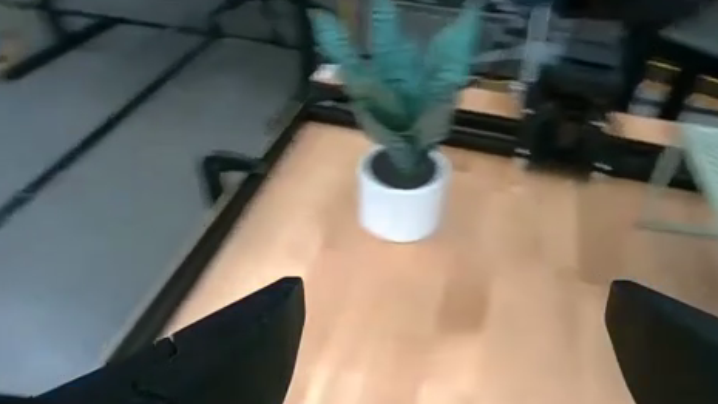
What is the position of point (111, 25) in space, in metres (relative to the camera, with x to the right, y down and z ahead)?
(-1.394, -1.004, 2.996)

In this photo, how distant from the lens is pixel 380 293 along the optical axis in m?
0.508

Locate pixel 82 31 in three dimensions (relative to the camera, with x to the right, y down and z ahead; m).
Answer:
(-1.510, -0.937, 2.911)

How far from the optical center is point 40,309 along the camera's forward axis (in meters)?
1.474

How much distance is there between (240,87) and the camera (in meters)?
2.444

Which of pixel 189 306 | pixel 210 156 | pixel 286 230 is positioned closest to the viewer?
pixel 189 306

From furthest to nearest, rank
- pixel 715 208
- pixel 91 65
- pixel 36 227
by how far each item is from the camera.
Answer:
pixel 91 65 > pixel 36 227 > pixel 715 208

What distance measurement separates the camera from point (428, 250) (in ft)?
1.815

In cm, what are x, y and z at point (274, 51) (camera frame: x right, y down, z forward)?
(-44.5, -80.3, 274.3)

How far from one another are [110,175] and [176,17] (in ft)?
5.059

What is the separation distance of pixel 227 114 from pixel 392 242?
1.854 metres

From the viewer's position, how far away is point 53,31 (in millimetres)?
2787

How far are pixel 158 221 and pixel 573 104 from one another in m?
1.476

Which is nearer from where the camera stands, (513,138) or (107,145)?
(513,138)

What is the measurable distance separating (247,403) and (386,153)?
492mm

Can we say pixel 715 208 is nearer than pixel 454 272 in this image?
Yes

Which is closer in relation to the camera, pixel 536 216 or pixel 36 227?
pixel 536 216

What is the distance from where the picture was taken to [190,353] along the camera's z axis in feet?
0.234

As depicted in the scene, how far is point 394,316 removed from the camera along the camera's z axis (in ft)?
1.597

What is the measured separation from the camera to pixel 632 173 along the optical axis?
65.1 cm

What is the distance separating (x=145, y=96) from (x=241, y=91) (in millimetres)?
419

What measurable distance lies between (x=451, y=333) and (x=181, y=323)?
255mm

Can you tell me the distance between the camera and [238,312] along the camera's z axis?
0.087m
